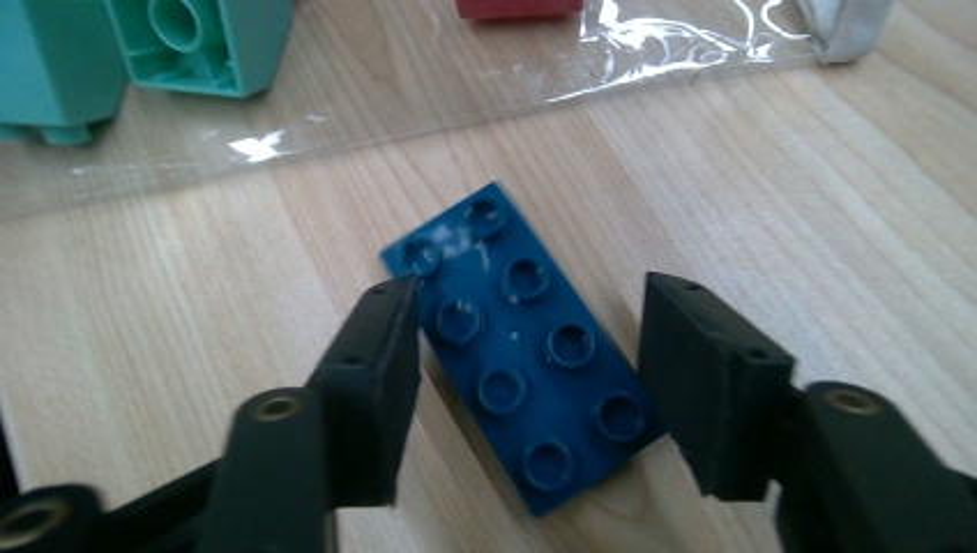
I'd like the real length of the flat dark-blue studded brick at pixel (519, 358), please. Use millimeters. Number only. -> 65
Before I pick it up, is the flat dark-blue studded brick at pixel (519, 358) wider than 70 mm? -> No.
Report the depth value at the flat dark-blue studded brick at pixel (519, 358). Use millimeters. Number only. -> 105
